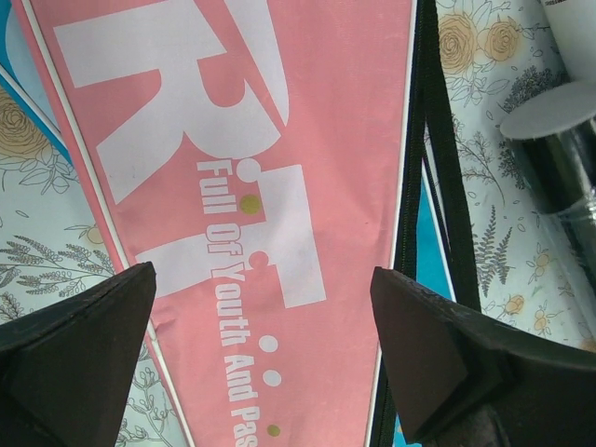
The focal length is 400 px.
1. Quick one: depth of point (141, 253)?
21.2 cm
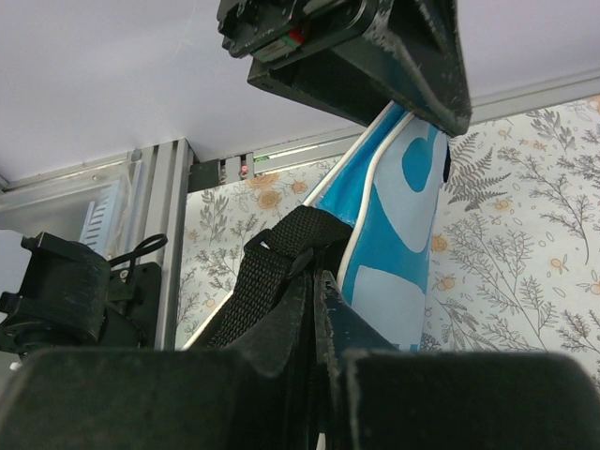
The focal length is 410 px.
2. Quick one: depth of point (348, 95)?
19.2 cm
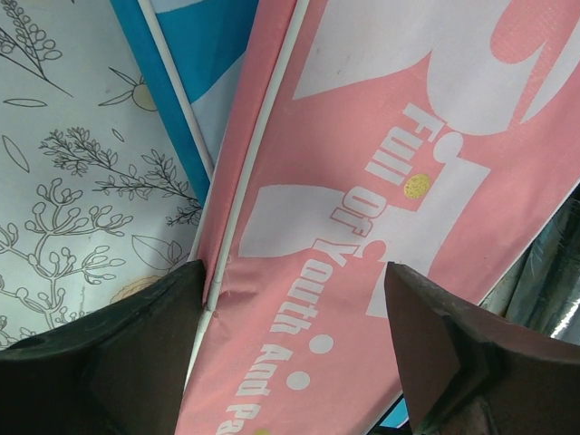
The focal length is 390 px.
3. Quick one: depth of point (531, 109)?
15.2 cm
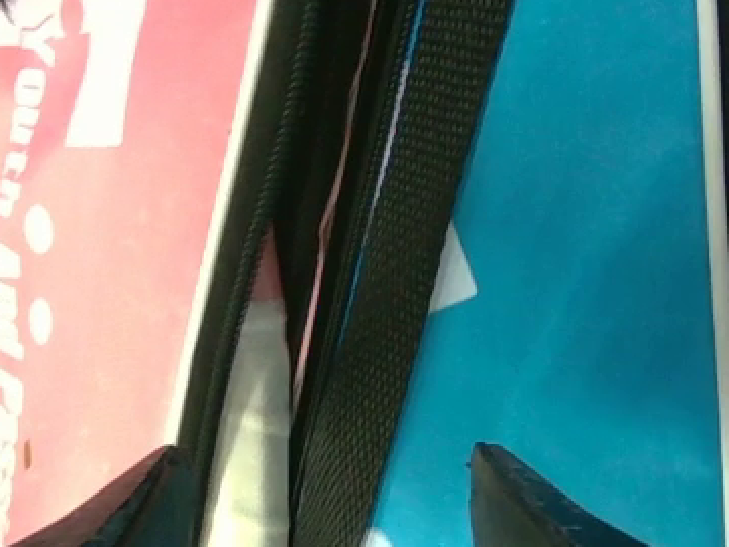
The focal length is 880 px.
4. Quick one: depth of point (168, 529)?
12.7 cm
